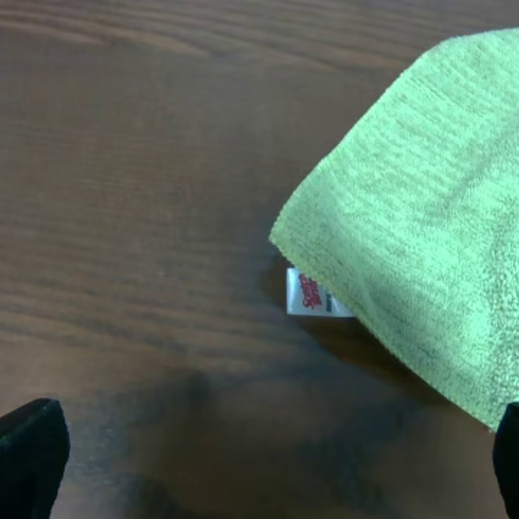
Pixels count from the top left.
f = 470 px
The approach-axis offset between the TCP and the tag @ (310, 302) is 10.3 cm.
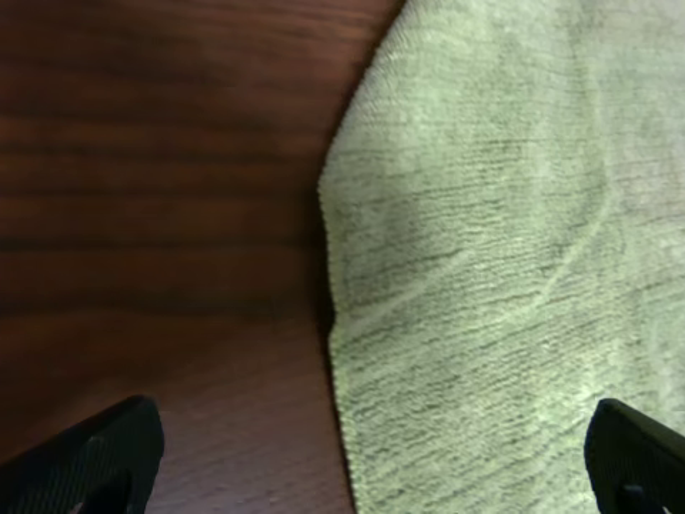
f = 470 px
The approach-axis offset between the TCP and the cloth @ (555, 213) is 11.7 cm.
